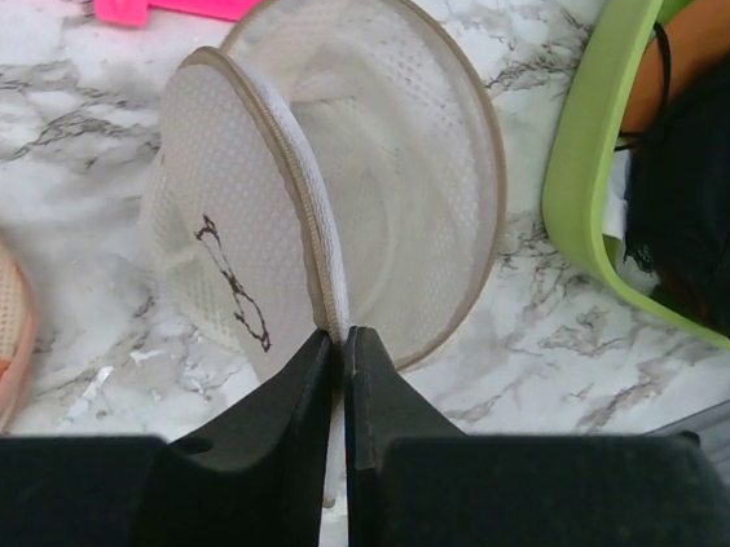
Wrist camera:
From where the picture was taken, the point at column 628, row 162 is about 363 mm away.
As far as I can tell, the point at column 25, row 219 is 290 mm from the camera.
In the real scene, the point at column 356, row 189 and the point at column 605, row 158 are separated by 174 mm, point to point.
Measured from the camera, the point at column 690, row 347 is 513 mm away.
